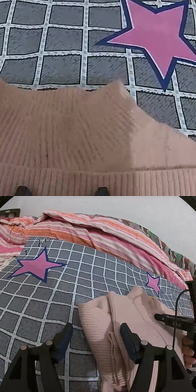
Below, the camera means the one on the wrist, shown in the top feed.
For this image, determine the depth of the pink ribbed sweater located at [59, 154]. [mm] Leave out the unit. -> 126
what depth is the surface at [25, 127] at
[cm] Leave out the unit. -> 13.6
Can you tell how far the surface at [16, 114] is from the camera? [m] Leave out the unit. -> 0.142
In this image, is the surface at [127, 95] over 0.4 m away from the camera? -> nope
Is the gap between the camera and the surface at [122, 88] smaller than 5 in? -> nope
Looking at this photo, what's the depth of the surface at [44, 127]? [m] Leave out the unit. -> 0.139
